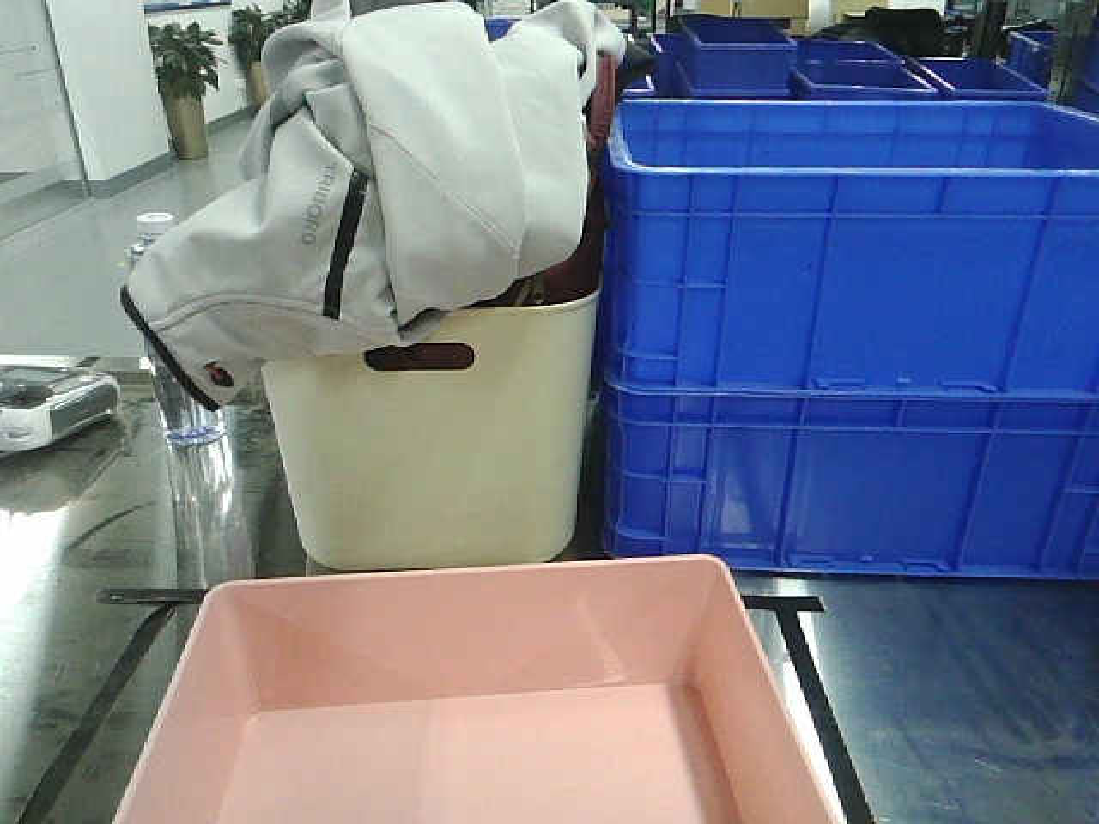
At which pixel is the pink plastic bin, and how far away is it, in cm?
(644, 684), 57.4 cm
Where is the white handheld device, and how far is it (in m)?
(42, 405), 0.828 m
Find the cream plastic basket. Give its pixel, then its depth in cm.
(461, 442), 62.6 cm
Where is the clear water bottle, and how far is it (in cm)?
(191, 421), 86.5 cm
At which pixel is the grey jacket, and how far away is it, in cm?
(400, 167), 45.9 cm
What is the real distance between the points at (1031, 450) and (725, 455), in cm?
22.7
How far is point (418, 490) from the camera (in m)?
0.64
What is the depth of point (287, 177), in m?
0.47
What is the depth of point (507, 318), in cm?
58.1
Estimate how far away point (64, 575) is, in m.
0.69
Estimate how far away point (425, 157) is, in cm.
46.7
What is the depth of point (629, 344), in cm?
61.3
